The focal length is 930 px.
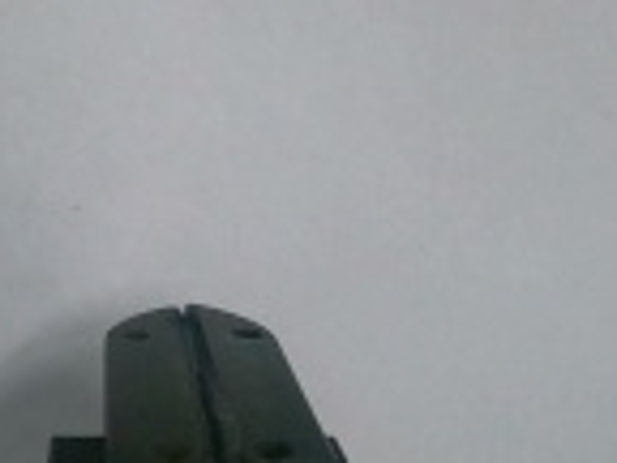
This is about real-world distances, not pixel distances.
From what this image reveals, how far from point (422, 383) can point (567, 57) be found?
2.58 inches

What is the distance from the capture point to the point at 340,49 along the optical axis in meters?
0.148

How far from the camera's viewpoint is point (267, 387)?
3.42 inches

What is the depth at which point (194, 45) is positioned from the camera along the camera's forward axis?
0.450ft

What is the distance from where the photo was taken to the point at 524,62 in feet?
0.537

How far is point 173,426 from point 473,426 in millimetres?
64

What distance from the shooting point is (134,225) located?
0.122 meters

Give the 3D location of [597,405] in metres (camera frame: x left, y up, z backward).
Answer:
(-0.040, -0.025, -0.144)

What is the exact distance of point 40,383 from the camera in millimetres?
108

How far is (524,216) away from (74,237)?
7.0 centimetres

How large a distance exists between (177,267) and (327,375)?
25 mm

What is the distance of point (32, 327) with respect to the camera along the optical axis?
0.110m

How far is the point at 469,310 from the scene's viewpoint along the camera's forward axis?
0.140 metres

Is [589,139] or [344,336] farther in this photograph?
[589,139]

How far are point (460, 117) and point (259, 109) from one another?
3.3cm

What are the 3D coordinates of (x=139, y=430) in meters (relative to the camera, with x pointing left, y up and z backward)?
(0.014, -0.017, -0.078)

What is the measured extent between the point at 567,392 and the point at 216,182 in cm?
5.9

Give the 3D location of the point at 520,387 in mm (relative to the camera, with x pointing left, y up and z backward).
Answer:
(-29, -22, -139)

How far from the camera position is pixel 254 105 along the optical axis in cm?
13.7
